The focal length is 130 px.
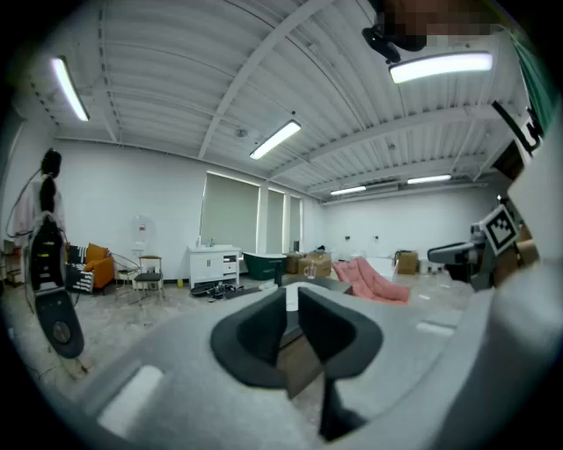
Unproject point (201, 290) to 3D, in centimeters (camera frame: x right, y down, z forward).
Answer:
(-147.1, 115.4, 188.6)

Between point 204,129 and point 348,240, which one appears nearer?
point 204,129

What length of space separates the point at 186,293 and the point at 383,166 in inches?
200.25

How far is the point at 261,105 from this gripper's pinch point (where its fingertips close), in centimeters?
219.2

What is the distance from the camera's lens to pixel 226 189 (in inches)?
122.50

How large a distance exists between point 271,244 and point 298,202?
1.93m

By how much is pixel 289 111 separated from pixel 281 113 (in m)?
0.14

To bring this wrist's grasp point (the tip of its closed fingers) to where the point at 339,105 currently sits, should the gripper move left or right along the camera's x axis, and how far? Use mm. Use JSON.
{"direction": "right", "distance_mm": 689}

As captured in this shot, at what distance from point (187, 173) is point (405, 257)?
541.2cm

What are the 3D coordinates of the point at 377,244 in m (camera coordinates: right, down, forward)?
(3.187, 0.781, 4.191)

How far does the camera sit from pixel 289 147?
2.50m

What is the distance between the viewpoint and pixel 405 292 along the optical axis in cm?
95.4

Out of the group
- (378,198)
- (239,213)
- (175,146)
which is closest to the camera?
(175,146)

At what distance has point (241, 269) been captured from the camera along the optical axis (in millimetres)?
3079

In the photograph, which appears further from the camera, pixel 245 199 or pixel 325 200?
pixel 325 200

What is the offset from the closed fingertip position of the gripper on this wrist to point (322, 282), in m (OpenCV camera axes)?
(0.266, 0.428, 0.890)

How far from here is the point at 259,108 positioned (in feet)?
4.98

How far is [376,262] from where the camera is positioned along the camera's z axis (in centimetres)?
229.9

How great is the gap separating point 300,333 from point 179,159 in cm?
357.8

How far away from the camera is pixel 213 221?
2.86 meters

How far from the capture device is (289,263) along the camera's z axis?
139.52 inches

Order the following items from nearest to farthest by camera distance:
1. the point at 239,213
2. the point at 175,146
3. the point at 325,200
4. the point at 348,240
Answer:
the point at 175,146 → the point at 239,213 → the point at 348,240 → the point at 325,200

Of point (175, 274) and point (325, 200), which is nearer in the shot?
point (175, 274)

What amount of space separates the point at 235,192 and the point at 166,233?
6.110 ft

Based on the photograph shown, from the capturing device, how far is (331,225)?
215.39 inches

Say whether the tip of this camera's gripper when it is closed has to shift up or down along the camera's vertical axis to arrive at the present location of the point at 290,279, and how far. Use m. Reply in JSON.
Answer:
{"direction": "down", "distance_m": 0.422}

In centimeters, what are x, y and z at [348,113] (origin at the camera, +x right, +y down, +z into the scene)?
(88.7, -161.0, 152.5)
